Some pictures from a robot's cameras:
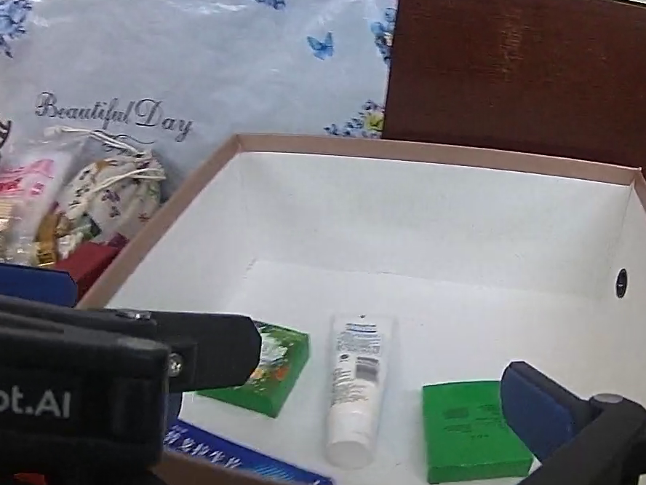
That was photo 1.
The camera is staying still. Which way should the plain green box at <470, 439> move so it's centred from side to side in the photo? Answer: left
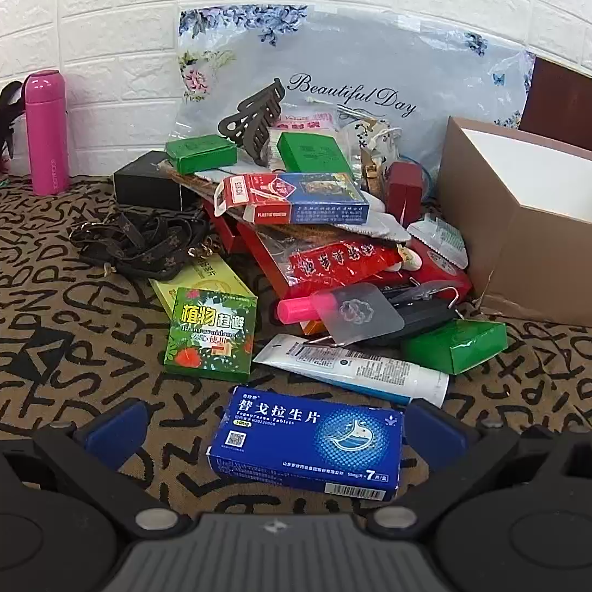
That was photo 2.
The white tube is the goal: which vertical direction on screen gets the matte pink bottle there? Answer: down
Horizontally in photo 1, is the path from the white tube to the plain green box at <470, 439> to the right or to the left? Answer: right
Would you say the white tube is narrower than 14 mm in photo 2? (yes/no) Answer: no
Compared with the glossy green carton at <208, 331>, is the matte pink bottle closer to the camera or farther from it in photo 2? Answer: farther
